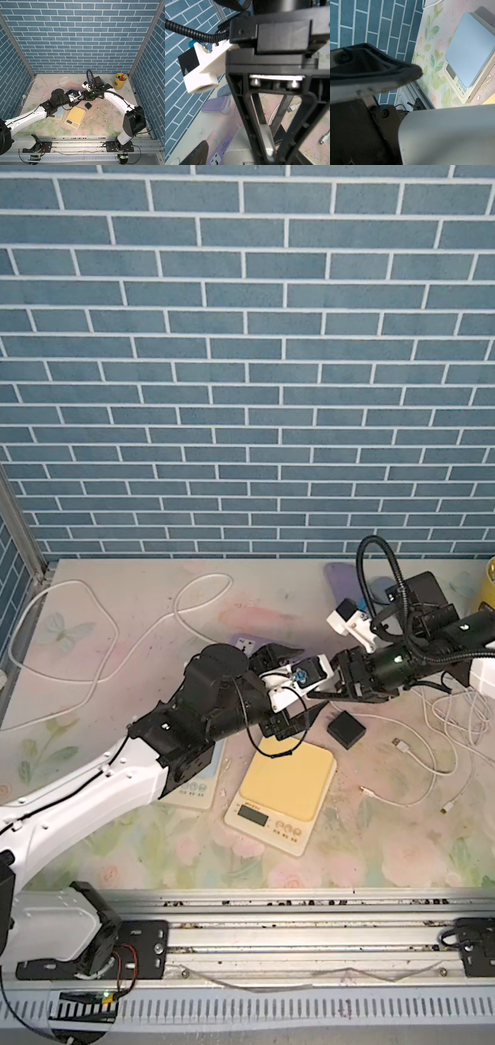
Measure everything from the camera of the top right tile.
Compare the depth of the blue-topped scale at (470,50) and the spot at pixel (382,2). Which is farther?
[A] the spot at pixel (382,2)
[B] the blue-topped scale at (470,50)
[A]
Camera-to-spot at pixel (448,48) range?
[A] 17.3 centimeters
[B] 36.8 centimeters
[B]
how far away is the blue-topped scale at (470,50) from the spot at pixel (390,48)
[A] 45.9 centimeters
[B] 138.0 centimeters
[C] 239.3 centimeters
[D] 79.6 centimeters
[A]
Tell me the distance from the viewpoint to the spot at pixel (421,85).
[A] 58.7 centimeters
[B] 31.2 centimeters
[A]
